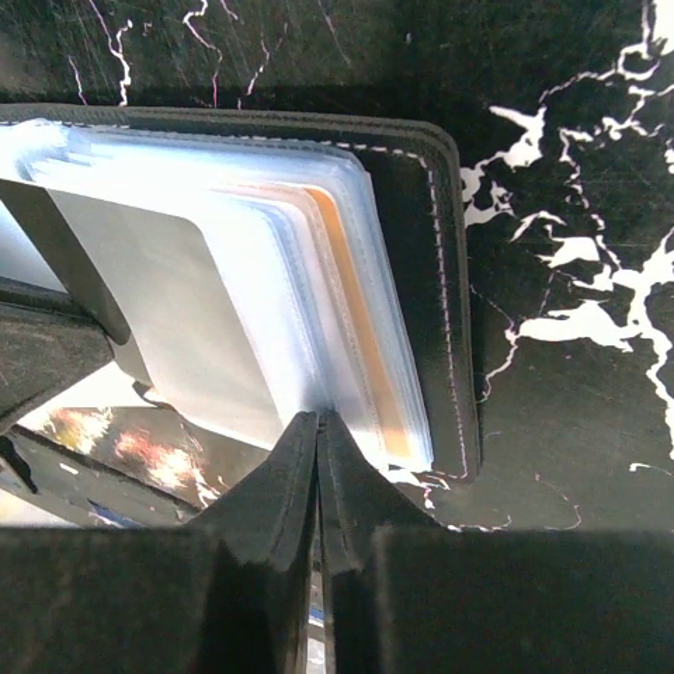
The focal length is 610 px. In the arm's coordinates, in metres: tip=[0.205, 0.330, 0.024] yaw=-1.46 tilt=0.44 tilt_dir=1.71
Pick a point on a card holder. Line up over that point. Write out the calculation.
Card holder: at (403, 150)
Where the gripper would land: (334, 387)
Offset right in the image ≈ 0.014 m
Offset up in the image ≈ 0.079 m
Image right, in the arm's axes = (cos(yaw), sin(yaw)) = (cos(-1.46), sin(-1.46)) = (0.111, -0.994)
Image up, in the arm's axes = (-sin(yaw), cos(yaw)) = (0.994, 0.111)
Move = offset right × image right + offset up × image up = 0.014 × (0.111, -0.994) + 0.079 × (0.994, 0.111) = (0.080, -0.005) m
Goal = tip + move = (0.205, 0.330) + (0.080, -0.005) = (0.285, 0.325) m
Distance to move = √(0.080² + (-0.005)²) = 0.080 m
Lined up to begin with (within 0.02 m)? 0.080 ≥ 0.02, so no
